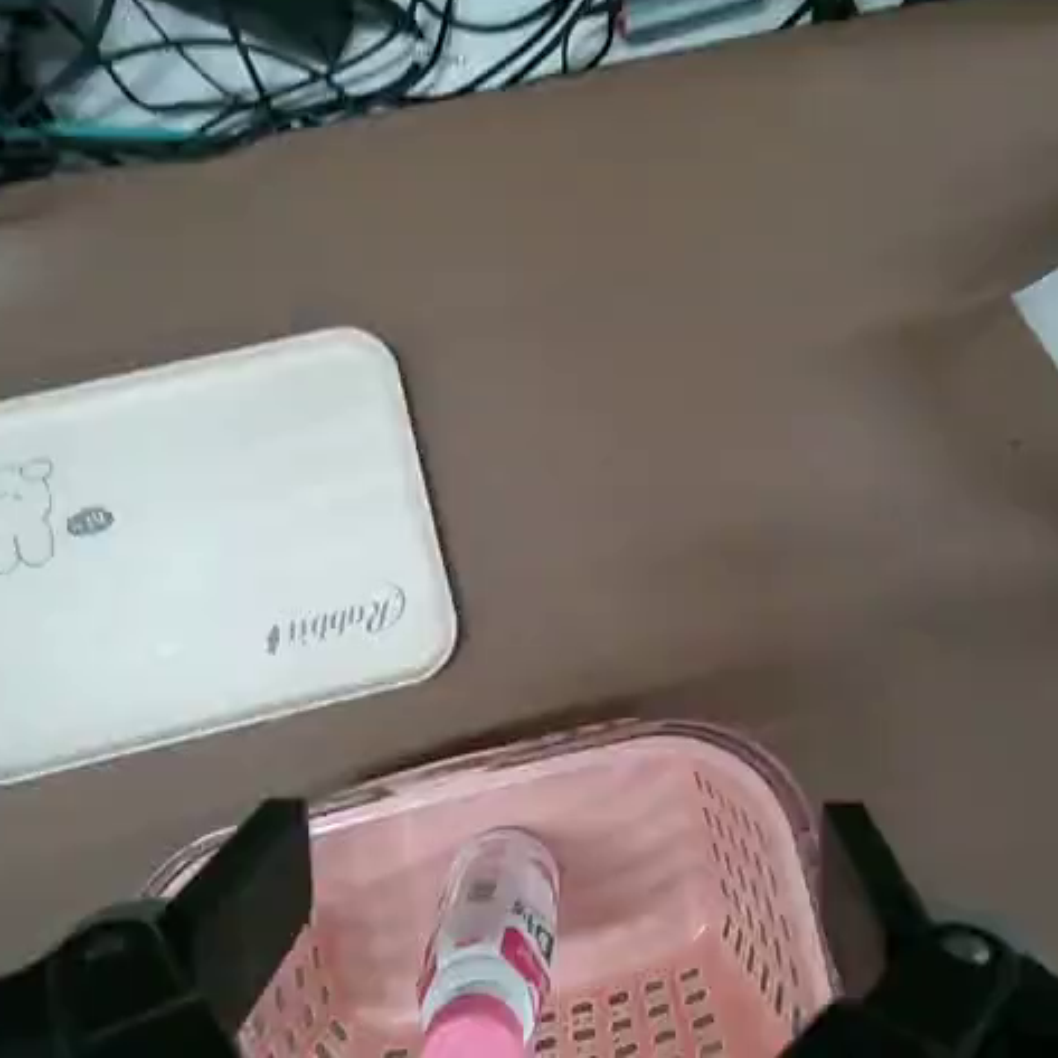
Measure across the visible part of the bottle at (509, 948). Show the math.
True span ≈ 5.6 cm
Edges: (434, 936), (553, 956)
Span in the image = √((553 - 434)² + (956 - 936)²) = 121 px
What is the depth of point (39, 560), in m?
0.518
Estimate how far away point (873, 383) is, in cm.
55.7
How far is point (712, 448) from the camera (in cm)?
54.9
